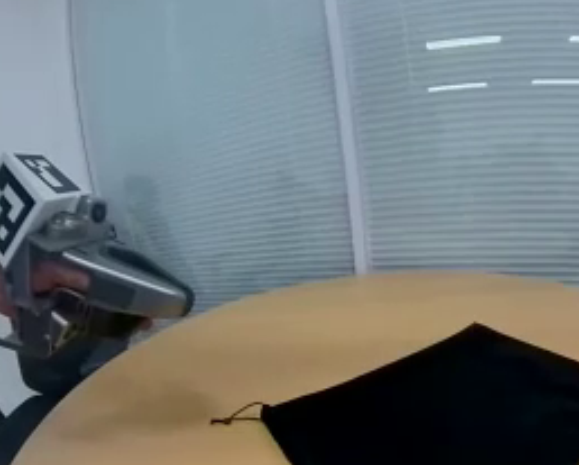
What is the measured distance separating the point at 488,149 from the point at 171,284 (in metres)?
0.776

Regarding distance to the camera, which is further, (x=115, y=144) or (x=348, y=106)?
(x=115, y=144)

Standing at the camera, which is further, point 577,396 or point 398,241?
point 398,241

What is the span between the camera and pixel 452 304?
569 mm

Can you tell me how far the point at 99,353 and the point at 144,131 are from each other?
77.1cm

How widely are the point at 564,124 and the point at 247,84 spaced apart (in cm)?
83.0

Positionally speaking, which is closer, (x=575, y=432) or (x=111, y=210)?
(x=575, y=432)

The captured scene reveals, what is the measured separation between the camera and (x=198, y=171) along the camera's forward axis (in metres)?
1.121

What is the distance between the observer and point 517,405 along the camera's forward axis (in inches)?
10.09

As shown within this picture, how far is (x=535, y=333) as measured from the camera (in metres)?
0.400

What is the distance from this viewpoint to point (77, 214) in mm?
276

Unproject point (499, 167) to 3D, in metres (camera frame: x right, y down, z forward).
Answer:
(0.491, -0.175, 0.734)

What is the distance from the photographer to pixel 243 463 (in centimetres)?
26.0

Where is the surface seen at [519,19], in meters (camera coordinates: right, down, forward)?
(0.507, -0.528, 0.657)

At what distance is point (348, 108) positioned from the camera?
34.37 inches

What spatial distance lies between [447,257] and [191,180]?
32.61 inches

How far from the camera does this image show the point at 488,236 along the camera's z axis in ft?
2.518
